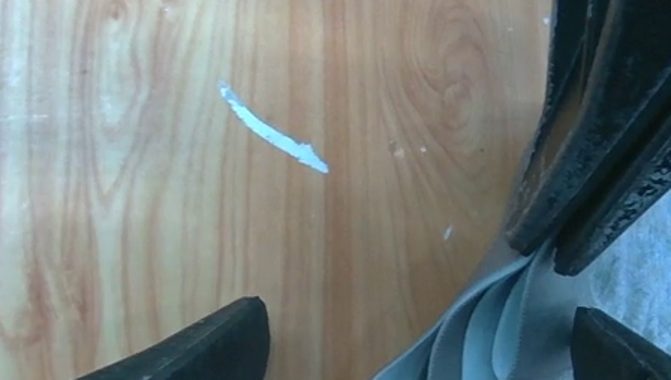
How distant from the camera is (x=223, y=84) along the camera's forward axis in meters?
0.17

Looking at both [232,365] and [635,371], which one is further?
[232,365]

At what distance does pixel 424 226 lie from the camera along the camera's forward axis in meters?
0.18

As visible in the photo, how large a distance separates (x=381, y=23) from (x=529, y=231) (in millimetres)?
90

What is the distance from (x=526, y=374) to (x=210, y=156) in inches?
3.63

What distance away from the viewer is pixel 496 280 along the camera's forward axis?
13.6cm

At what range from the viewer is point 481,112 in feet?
0.64

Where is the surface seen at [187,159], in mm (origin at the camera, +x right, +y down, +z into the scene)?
(-34, -7, 163)

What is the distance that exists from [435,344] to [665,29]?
3.39 inches

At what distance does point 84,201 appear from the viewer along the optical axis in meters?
0.15

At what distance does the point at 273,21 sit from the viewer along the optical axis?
176mm

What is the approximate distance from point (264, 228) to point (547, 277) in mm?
71

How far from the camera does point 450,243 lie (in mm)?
184

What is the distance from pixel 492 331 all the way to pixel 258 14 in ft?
0.33

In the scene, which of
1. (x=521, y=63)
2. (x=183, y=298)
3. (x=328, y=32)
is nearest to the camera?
(x=183, y=298)

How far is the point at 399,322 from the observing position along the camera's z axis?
0.571 ft

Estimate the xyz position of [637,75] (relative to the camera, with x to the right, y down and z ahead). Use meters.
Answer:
(0.043, -0.016, 0.087)

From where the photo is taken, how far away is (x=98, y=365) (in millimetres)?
148

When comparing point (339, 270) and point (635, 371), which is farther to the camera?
point (339, 270)

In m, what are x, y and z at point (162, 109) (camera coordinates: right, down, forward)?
(-0.040, -0.019, 0.163)

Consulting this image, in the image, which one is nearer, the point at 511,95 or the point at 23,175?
the point at 23,175

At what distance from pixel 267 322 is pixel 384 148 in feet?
0.19

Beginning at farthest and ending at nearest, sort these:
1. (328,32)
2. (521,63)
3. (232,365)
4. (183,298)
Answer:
(521,63), (328,32), (183,298), (232,365)
